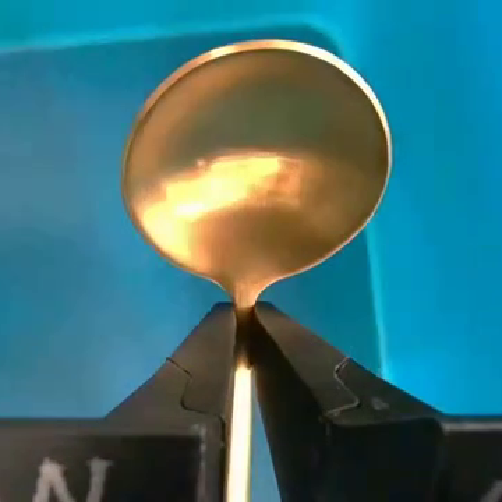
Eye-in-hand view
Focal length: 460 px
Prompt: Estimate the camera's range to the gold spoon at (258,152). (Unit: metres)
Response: Roughly 0.11 m.

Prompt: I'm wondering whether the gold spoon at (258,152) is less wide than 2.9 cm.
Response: No.

